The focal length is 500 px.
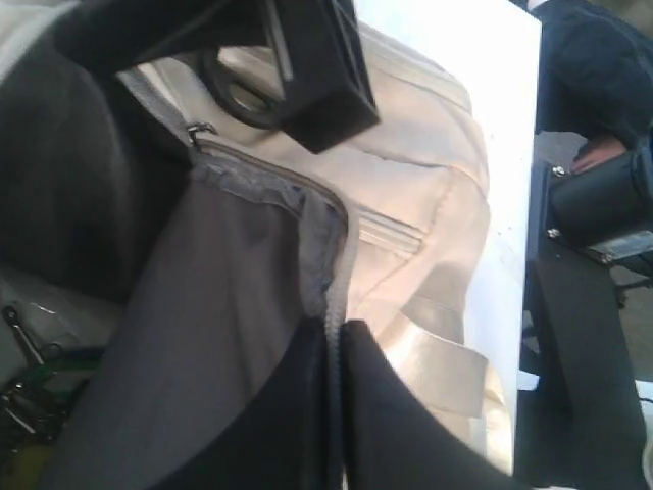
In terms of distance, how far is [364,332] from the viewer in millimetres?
108

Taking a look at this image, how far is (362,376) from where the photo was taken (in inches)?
3.50

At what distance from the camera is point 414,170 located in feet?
0.717

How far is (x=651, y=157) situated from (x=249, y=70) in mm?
360

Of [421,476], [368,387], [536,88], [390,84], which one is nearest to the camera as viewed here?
[421,476]

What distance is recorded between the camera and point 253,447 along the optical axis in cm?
6.9

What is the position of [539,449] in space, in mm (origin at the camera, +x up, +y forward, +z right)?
(-249, 557, 235)

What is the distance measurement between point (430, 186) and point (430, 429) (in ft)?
0.513

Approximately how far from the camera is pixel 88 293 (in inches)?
9.67

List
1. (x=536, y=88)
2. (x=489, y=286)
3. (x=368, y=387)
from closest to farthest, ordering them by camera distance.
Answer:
(x=368, y=387) < (x=489, y=286) < (x=536, y=88)

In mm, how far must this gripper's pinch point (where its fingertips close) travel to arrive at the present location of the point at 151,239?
135

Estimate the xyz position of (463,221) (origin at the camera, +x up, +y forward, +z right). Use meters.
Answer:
(0.001, 0.234, 0.065)

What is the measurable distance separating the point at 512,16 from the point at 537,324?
35.4cm

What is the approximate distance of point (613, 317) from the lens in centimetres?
52.4

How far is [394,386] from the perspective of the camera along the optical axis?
0.086 m

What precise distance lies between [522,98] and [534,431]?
1.214ft

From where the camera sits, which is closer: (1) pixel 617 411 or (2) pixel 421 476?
(2) pixel 421 476

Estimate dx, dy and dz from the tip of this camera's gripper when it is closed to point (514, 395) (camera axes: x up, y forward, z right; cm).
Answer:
(-10.8, 28.9, 15.2)

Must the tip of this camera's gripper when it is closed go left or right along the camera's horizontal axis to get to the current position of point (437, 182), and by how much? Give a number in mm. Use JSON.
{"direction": "right", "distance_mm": 48}

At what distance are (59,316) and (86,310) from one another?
1.2 centimetres

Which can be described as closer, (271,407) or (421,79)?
(271,407)

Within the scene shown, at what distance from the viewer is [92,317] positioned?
25.2cm

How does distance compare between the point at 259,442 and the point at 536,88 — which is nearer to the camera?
the point at 259,442

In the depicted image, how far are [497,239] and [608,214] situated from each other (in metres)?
0.094

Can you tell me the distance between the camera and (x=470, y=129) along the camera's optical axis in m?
0.240

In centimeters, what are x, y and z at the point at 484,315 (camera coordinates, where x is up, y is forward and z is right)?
(-7.9, 42.7, 13.5)

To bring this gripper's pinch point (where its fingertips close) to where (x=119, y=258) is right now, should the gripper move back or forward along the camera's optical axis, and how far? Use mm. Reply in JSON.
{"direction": "forward", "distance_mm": 110}
